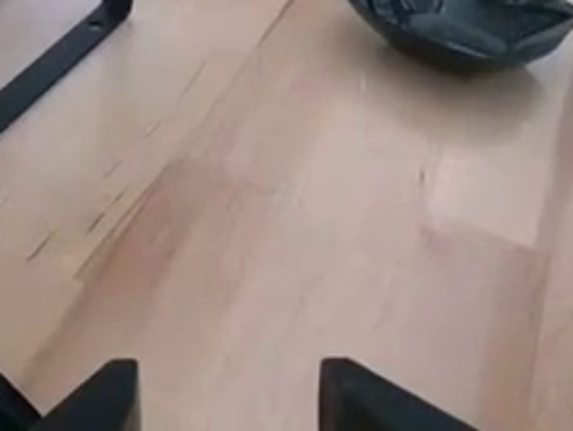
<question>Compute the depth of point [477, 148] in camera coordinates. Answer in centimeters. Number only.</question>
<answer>34.1</answer>
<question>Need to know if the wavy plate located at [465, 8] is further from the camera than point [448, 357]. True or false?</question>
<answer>true</answer>
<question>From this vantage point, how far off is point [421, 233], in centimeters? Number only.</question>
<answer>29.7</answer>
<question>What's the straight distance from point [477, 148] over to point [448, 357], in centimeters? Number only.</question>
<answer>11.4</answer>
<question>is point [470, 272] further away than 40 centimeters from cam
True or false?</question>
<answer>false</answer>
